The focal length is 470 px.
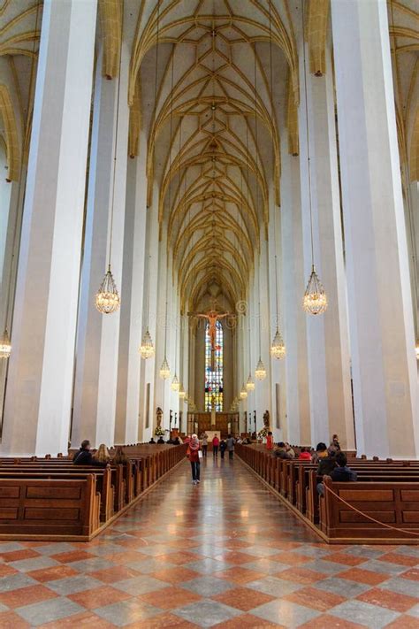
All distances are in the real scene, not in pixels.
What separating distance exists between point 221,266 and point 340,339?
34.3m

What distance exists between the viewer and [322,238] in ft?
44.4

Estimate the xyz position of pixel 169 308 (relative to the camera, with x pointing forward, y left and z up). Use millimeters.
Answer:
(32125, 2728, 420)

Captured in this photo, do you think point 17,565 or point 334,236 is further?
point 334,236

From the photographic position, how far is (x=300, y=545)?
17.8 feet

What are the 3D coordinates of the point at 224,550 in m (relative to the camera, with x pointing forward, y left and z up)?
(5.14, -0.16, -2.56)

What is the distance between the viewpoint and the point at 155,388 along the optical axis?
1033 inches

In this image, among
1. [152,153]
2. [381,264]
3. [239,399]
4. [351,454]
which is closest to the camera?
[381,264]

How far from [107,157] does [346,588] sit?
13897 millimetres

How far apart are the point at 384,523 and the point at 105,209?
11791 mm

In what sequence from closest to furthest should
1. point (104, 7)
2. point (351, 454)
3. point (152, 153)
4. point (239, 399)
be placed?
point (351, 454) → point (104, 7) → point (152, 153) → point (239, 399)

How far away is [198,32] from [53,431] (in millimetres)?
17957

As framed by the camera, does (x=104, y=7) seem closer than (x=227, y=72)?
Yes

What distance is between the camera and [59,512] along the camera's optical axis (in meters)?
5.70

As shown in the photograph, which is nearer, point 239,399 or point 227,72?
point 227,72

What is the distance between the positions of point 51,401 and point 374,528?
6286 millimetres

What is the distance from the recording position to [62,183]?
391 inches

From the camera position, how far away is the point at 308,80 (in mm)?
15086

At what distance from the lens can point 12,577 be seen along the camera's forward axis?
408 centimetres

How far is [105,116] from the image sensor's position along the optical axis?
15.1 metres

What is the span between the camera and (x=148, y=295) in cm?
2328

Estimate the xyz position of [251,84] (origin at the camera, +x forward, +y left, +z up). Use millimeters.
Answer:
(21547, -1910, 10457)

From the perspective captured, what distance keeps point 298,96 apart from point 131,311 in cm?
987
